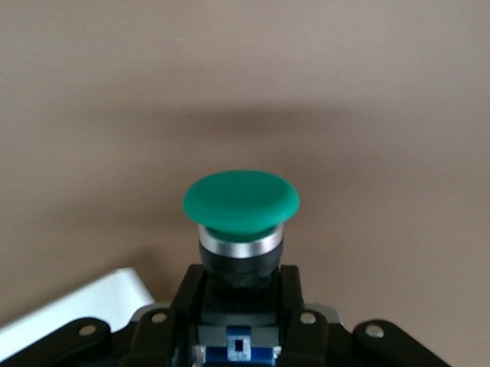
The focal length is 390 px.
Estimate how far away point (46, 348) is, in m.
0.10
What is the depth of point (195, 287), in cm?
14.0
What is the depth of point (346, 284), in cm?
39.8
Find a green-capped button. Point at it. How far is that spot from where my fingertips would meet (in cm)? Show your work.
Where the fingertips would meet: at (245, 290), depth ~ 16.4 cm
Green-capped button: at (240, 204), depth ~ 13.6 cm
Forward = object depth - fingertip depth = 13.6 - 16.4 = -2.8 cm
Right of the fingertips ~ 0.0 cm
Down from the fingertips ~ -4.0 cm
Straight-line distance = sqrt(forward**2 + right**2 + down**2) = sqrt((-2.8)**2 + 0.0**2 + (-4.0)**2) = 4.9 cm
